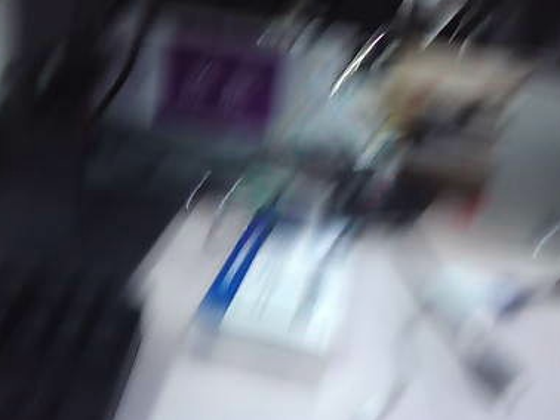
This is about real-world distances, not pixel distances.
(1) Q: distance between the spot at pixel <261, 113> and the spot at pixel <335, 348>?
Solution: 10.8 inches
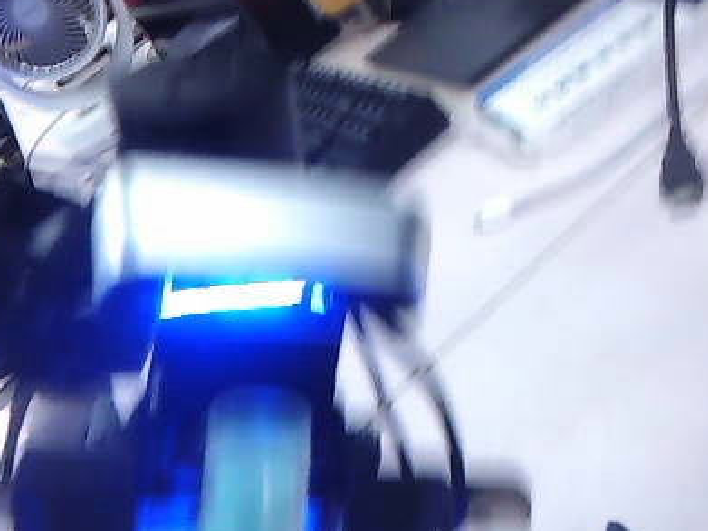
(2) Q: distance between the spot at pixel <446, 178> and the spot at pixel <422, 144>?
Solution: 2.5 inches
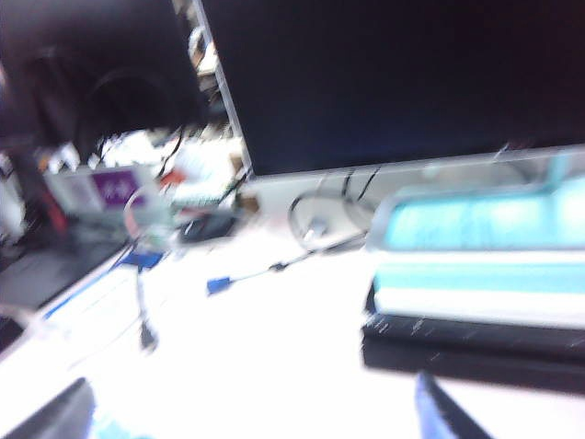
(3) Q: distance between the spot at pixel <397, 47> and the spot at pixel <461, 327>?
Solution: 10.0 inches
